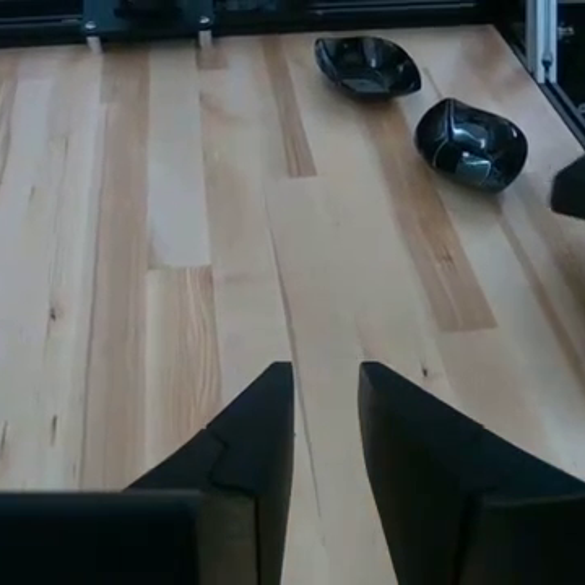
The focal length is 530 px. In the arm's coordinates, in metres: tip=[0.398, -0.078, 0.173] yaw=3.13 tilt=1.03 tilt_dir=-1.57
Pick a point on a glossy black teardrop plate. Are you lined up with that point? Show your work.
Glossy black teardrop plate: pixel (369, 67)
Where the gripper would land if lowered straight down: (314, 577)
Gap right in the image ~ 0.066 m
Gap up in the image ~ 0.403 m
Image right, in the arm's axes = (cos(yaw), sin(yaw)) = (cos(3.13), sin(3.13)) = (-1.000, 0.012)
Image up, in the arm's axes = (-sin(yaw), cos(yaw)) = (-0.012, -1.000)
Move = gap right * image right + gap up * image up = 0.066 * (-1.000, 0.012) + 0.403 * (-0.012, -1.000) = (-0.071, -0.402) m
New position = tip + move = (0.398, -0.078) + (-0.071, -0.402) = (0.327, -0.480) m
Distance to move = sqrt((-0.071)**2 + (-0.402)**2) = 0.408 m
Lined up (within 0.02 m)? 0.408 >= 0.02, so no
